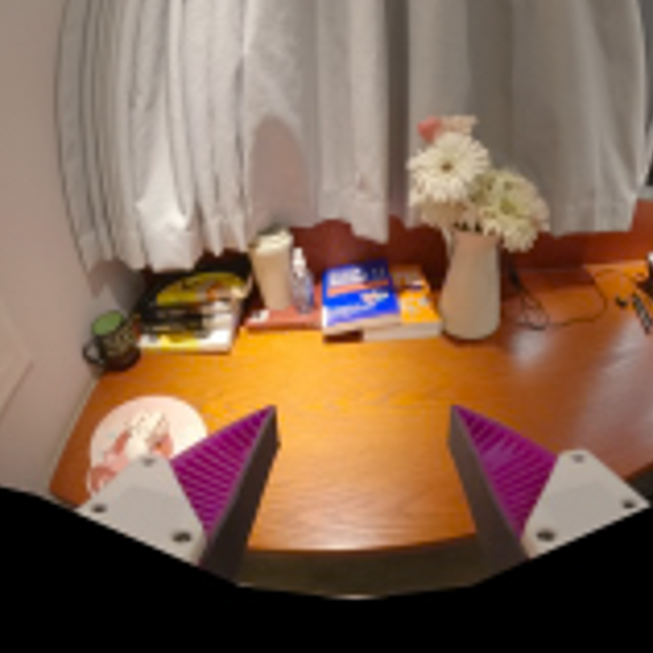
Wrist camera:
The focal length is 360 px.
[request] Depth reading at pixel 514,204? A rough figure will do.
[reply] 463 mm
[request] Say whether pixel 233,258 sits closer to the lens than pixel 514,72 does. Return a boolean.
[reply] false
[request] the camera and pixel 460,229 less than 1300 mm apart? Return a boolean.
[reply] true
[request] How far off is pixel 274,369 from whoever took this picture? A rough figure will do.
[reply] 644 mm
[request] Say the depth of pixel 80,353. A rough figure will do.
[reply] 597 mm
